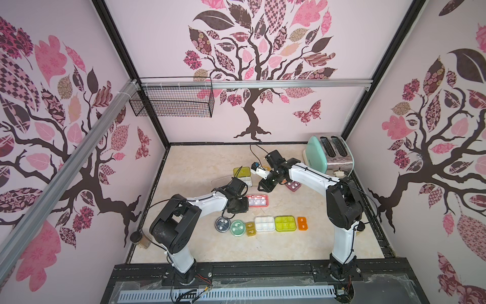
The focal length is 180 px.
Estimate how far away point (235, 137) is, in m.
1.24
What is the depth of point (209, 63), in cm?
87.7
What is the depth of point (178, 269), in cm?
61.1
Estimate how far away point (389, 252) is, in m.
0.83
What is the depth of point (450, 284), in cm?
62.2
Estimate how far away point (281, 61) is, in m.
0.89
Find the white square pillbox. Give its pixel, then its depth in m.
(264, 223), 0.879 m
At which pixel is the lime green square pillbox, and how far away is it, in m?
(283, 223), 0.881 m
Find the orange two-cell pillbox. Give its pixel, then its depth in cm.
(303, 225), 86.4 cm
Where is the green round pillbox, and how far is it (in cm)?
(237, 227), 86.4 cm
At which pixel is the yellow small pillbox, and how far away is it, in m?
(251, 230), 0.845 m
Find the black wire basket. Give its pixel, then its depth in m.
(187, 101), 0.812 m
